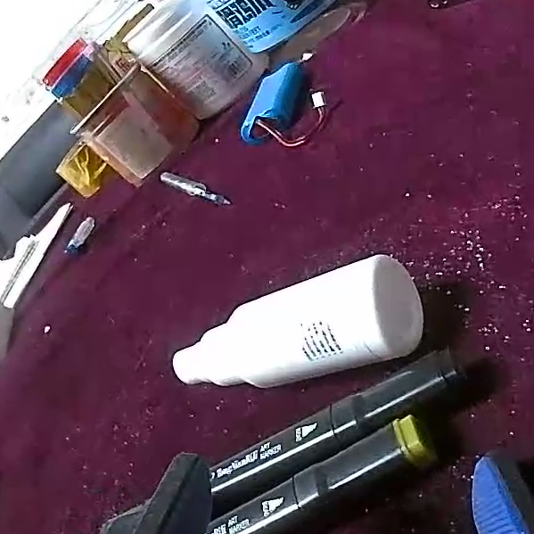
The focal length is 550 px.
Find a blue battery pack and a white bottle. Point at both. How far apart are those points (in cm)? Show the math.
Blue battery pack: at (279, 93), depth ≈ 32.1 cm
White bottle: at (358, 314), depth ≈ 14.5 cm
Offset across the image ≈ 15.0 cm
Depth offset = 32.1 − 14.5 = 17.6 cm
Distance = √(offset across the image² + depth offset²) = √(15.0² + 17.6²) = 23.1 cm
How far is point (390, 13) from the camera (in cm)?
32.8
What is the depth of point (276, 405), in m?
0.186
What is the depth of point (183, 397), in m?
0.224
